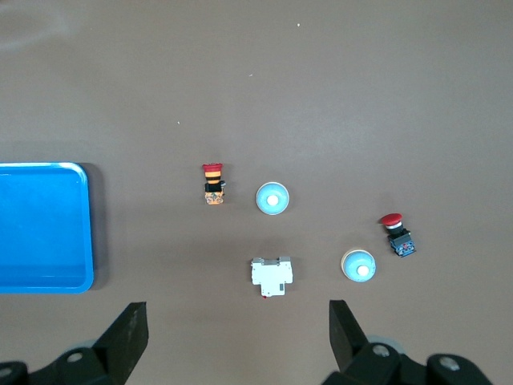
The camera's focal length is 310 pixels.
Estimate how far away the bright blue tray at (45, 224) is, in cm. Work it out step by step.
Actual size ≈ 26.5 cm
Edge pixels: (46, 163), (46, 293)
Apparent size = 293 − 163 = 130 px
Depth = focal length × actual size / apparent size = 310 × 26.5 / 130 = 63.2 cm
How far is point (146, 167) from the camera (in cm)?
61.8
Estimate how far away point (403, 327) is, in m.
0.626
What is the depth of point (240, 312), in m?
0.640
